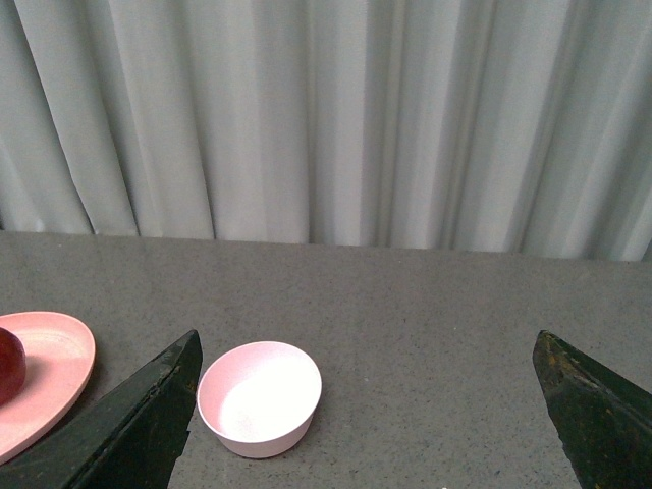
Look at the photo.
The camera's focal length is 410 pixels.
Q: Left or right: where is the bowl located at 260,398 relative to the jaws?
A: left
Q: what's the forward distance to the bowl located at 260,398 from the fingertips along the approach axis
In cm, please. Digits only.
A: 22.4
